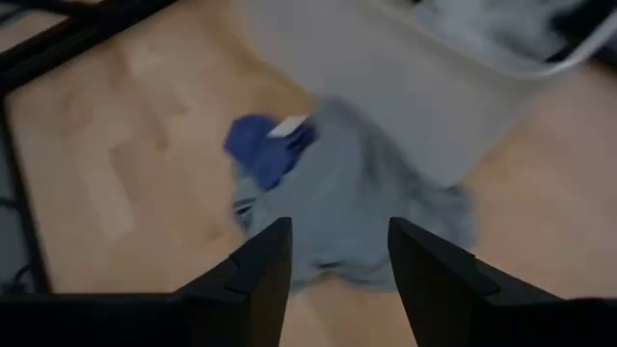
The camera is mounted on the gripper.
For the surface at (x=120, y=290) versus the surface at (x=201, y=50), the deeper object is the surface at (x=201, y=50).
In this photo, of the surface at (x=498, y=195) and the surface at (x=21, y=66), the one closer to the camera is the surface at (x=498, y=195).
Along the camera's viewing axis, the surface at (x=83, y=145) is 466mm out.
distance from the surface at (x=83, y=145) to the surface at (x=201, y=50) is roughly 234mm
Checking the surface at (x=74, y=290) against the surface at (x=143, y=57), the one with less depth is the surface at (x=74, y=290).
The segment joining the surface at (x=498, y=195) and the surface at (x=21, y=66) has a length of 766mm.
